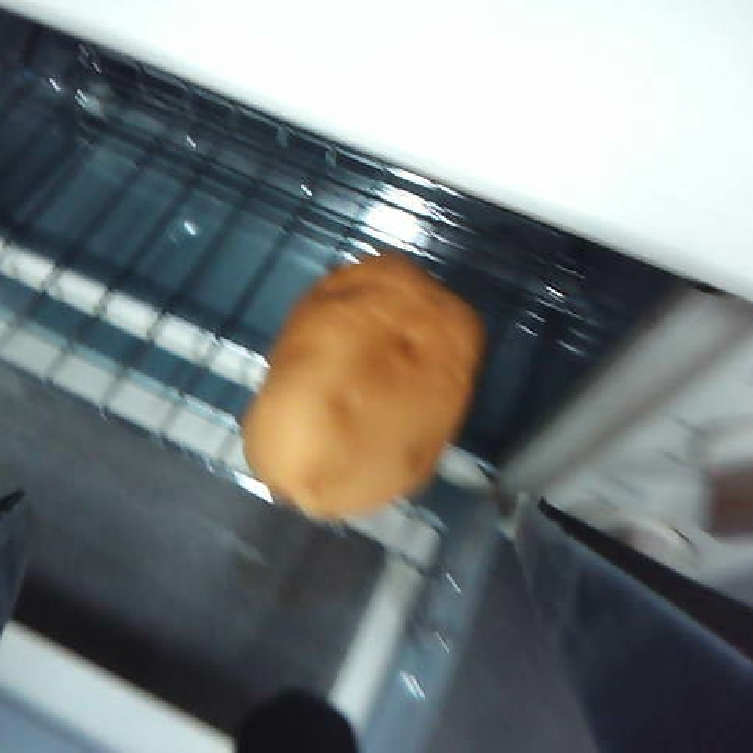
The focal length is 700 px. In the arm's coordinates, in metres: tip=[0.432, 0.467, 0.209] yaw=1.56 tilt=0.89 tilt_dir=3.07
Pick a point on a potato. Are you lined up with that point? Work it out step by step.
Potato: at (367, 385)
Going straight down, the gripper lands at: (245, 656)
Error right in the picture ≈ 0.025 m
Error up in the picture ≈ 0.051 m
Picture right, in the arm's axes = (cos(yaw), sin(yaw)) = (cos(1.56), sin(1.56)) = (0.011, 1.000)
Picture up, in the arm's axes = (-sin(yaw), cos(yaw)) = (-1.000, 0.011)
Move = error right · picture right + error up · picture up = 0.025 · (0.011, 1.000) + 0.051 · (-1.000, 0.011) = (-0.051, 0.026) m
Goal = tip + move = (0.432, 0.467) + (-0.051, 0.026) = (0.381, 0.493) m
Length of the move = √((-0.051)² + 0.026²) = 0.057 m
Lined up (within 0.02 m)? 0.057 ≥ 0.02, so no
